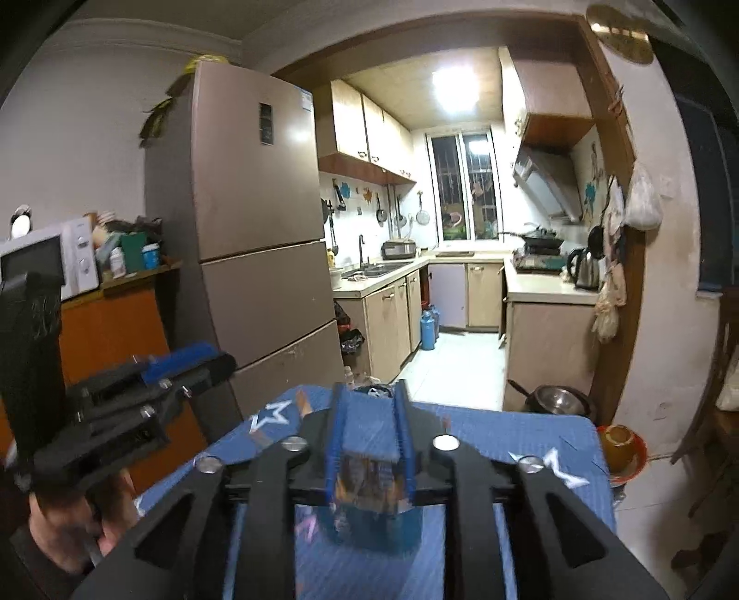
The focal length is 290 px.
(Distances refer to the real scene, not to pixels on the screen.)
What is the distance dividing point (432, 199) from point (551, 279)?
199.8 centimetres

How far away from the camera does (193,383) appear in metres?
0.138

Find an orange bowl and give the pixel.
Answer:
(618, 448)

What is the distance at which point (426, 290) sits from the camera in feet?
9.337

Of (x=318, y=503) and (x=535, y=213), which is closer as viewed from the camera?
(x=318, y=503)

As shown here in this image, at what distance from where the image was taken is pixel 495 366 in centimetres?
212.7

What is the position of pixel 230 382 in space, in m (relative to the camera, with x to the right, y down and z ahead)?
(-0.422, 0.209, 0.784)

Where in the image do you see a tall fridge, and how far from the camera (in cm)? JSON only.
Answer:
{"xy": [258, 231], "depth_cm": 84.2}

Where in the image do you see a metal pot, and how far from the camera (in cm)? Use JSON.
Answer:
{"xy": [554, 399], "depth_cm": 115.0}

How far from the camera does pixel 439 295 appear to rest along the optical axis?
2.862m

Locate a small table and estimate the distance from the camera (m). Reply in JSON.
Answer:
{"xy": [554, 438], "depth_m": 0.424}

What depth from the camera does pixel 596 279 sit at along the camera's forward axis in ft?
3.571

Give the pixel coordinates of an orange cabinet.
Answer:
[105, 333]

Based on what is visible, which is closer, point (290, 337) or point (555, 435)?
point (555, 435)

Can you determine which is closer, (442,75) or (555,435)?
(555,435)

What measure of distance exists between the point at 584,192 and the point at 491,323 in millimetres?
1687

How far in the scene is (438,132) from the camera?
275.4cm

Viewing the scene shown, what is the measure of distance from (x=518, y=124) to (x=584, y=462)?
5.363 feet

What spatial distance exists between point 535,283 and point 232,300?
1.450 metres

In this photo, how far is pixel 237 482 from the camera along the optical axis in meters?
0.063

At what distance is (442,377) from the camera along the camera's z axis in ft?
6.906

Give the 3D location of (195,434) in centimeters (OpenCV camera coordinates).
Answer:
(-66.8, 46.6, 88.3)
